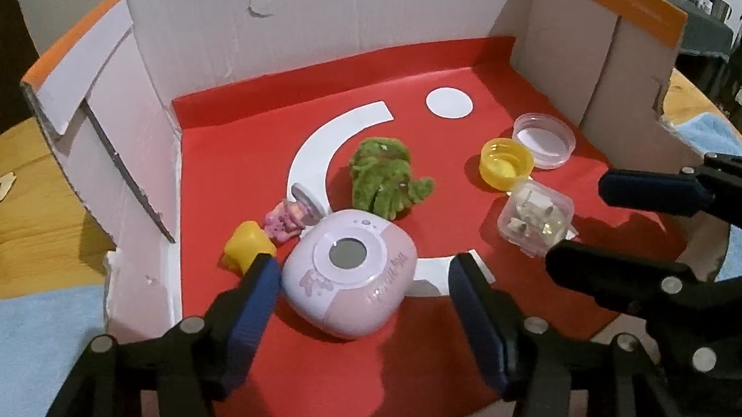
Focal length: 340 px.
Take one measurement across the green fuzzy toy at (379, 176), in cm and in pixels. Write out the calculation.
Physical size ≈ 3.5 cm
Edge pixels: (357, 150), (406, 208)
Size in pixels = √((406 - 357)² + (208 - 150)²) = 76 px
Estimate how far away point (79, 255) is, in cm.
14.9
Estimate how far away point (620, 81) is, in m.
0.161
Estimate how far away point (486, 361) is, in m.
0.072
